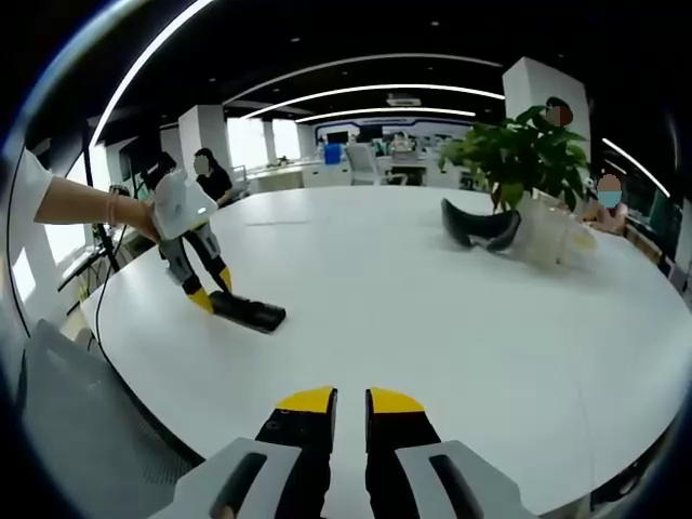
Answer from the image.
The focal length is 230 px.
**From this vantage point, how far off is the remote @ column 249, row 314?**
0.281 meters

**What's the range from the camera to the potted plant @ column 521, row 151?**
0.287 meters

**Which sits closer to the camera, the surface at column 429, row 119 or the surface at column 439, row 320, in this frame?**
The surface at column 439, row 320

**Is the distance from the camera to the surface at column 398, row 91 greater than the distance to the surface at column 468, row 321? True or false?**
True

